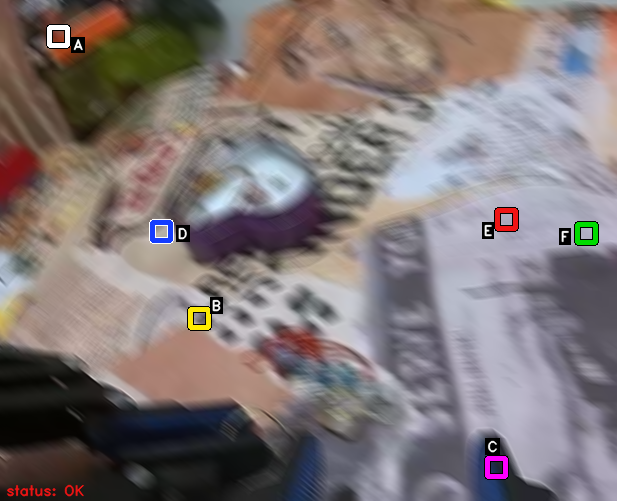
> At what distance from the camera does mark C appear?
The camera is 8.7 cm from mark C.
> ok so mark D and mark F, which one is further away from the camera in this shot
Mark D is the more distant one.
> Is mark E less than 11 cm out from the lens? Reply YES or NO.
NO
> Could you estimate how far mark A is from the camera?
The camera is 128.0 cm from mark A.
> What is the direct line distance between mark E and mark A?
Approximately 162.5 cm.
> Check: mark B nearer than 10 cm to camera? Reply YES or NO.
NO
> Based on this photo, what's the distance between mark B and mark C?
Roughly 15.9 cm.
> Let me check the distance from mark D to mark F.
They're about 29.6 cm apart.
